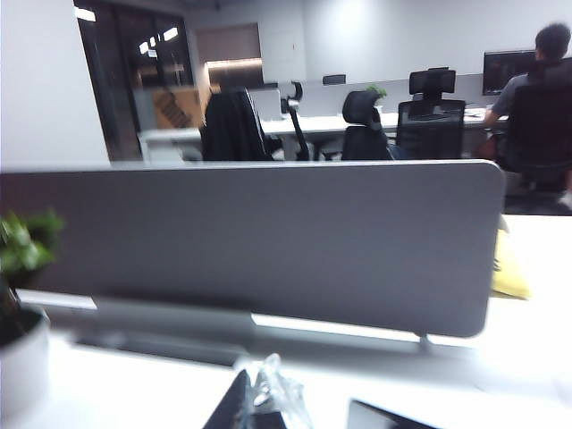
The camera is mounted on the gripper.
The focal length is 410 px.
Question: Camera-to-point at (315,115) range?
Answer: about 4.07 m

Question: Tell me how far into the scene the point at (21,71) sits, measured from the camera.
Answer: about 2.63 m

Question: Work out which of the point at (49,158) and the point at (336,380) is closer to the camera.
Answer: the point at (336,380)

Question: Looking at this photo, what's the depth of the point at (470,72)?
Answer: about 3.79 m

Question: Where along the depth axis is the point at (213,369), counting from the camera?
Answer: about 0.73 m

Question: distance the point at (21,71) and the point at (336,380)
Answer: about 2.92 m

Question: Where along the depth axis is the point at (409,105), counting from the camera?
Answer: about 3.04 m

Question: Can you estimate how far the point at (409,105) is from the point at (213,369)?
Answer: about 2.75 m

